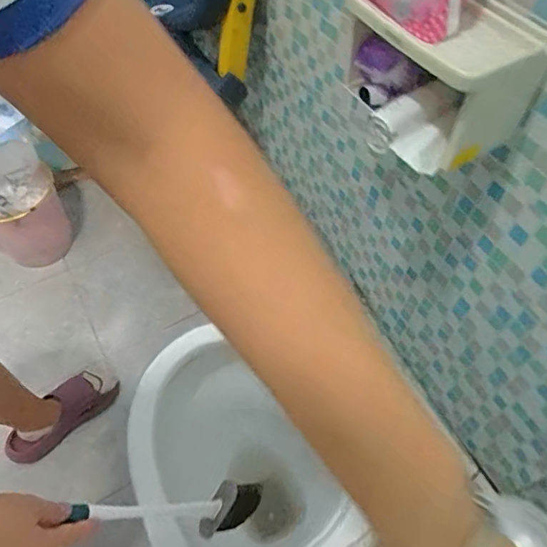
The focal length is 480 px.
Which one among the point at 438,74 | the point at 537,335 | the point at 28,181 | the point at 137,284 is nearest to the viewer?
the point at 438,74

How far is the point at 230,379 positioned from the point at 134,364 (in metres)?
0.394

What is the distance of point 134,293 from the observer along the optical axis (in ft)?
4.341

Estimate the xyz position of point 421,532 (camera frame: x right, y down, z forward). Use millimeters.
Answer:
(59, 103, 195)

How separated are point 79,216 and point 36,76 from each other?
1305mm

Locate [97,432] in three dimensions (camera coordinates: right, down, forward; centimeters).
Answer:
(-40.3, 36.1, 111.5)

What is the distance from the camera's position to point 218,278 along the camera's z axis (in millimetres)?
219

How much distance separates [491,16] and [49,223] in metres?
1.098

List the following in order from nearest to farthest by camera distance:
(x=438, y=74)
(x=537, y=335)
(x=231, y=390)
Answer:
1. (x=438, y=74)
2. (x=537, y=335)
3. (x=231, y=390)

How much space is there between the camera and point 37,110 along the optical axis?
216mm

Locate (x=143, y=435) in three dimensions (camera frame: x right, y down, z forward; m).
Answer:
(-0.205, 0.255, 0.769)

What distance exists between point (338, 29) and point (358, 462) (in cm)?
78.5

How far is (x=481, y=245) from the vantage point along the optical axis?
28.84 inches

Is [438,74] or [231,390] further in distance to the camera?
[231,390]

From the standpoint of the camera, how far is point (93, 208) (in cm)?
142.1

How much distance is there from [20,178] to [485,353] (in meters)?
1.062

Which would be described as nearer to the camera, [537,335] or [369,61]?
[369,61]

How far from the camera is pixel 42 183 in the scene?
47.25 inches

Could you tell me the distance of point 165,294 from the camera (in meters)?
1.309

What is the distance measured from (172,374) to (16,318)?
26.28 inches

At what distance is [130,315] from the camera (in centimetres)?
129.8

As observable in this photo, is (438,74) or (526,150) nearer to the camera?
(438,74)

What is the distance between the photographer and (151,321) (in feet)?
4.210
